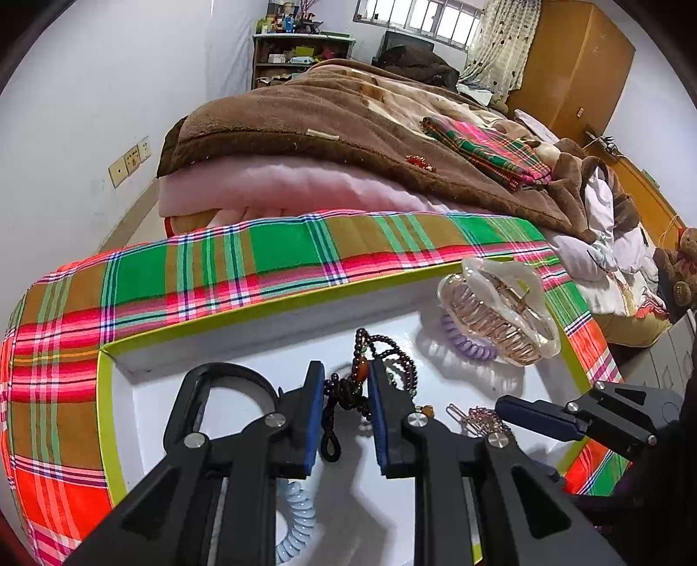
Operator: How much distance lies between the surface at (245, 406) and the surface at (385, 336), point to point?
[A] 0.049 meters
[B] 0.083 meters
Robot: B
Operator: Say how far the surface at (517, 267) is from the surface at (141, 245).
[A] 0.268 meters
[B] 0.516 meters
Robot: A
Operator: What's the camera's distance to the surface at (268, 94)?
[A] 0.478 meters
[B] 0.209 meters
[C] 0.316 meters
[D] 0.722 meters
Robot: C
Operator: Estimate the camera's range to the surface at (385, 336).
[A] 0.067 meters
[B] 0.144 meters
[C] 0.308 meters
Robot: B
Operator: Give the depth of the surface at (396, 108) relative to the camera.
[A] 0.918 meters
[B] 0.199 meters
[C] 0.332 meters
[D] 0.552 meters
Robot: D
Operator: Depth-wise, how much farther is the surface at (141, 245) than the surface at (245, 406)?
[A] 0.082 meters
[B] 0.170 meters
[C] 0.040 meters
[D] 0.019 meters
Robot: C
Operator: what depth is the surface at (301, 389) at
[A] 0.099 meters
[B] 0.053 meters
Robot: A
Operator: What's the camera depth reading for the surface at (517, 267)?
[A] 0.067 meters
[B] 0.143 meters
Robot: B
